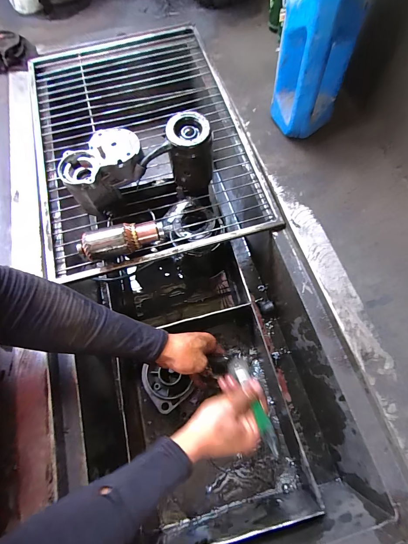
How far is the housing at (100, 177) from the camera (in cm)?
50.6
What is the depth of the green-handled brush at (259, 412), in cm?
41.3
